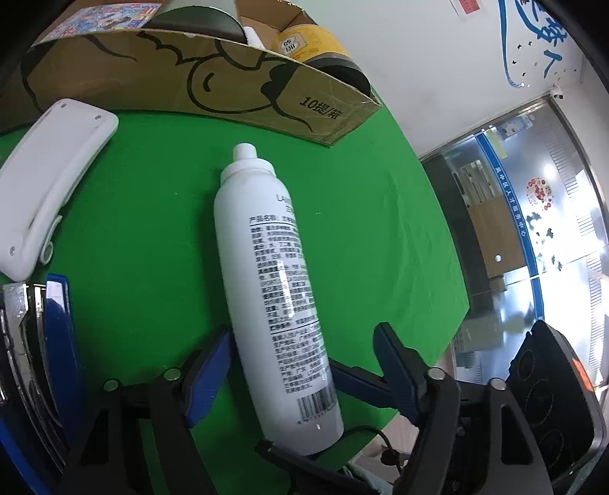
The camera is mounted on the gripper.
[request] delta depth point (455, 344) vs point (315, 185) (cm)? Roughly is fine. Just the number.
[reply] 212
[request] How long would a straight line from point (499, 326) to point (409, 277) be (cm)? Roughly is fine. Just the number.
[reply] 273
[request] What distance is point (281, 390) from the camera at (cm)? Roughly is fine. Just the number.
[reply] 8
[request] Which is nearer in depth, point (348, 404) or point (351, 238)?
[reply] point (348, 404)
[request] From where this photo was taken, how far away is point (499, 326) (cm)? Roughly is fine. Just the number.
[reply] 188
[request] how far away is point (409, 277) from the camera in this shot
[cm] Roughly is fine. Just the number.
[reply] 23
